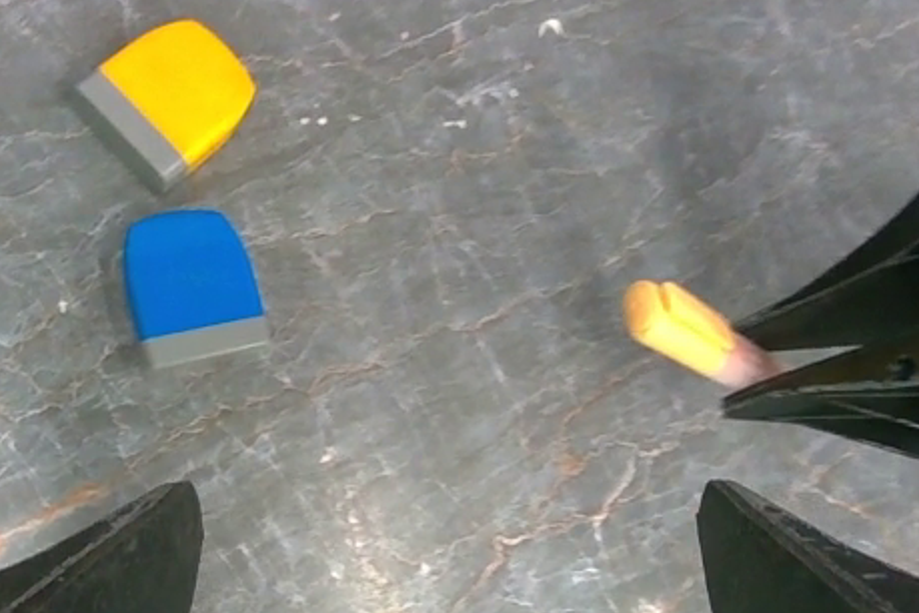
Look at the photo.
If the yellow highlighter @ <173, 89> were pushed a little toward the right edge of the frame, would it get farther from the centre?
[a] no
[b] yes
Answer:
a
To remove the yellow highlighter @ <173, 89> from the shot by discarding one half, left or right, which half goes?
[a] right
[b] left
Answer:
b
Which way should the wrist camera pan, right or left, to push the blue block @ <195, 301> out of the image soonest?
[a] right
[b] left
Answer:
a
